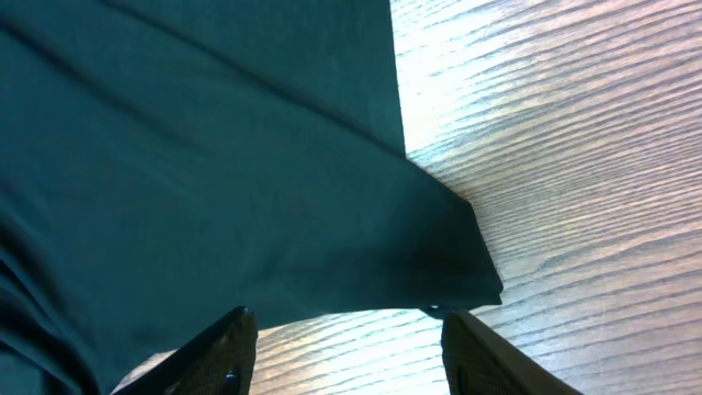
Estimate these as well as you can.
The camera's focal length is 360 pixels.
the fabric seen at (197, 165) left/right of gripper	left
